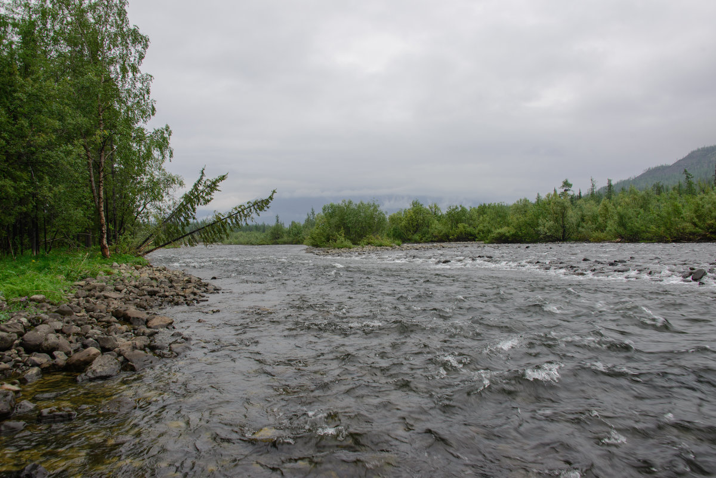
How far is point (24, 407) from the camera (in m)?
5.08
